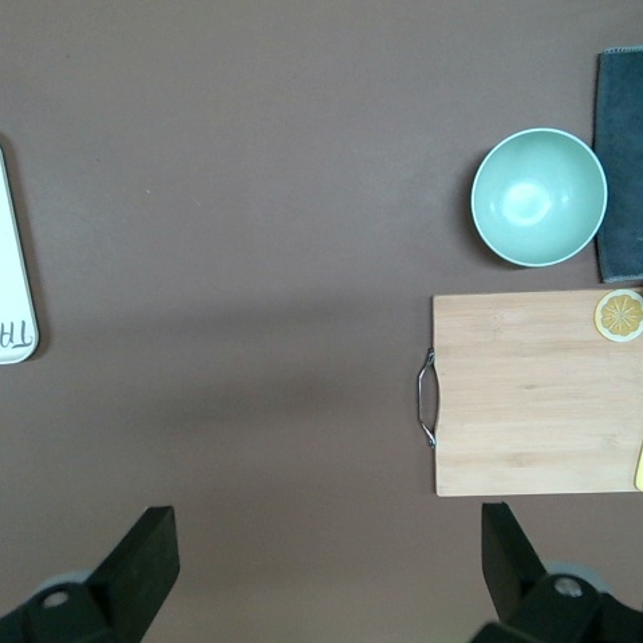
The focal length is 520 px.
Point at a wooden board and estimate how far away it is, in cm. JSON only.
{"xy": [544, 401], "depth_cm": 58.5}
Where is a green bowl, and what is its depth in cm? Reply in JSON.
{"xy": [539, 190], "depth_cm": 54.6}
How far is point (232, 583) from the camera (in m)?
0.641
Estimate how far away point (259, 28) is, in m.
0.534
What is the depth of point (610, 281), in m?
0.567
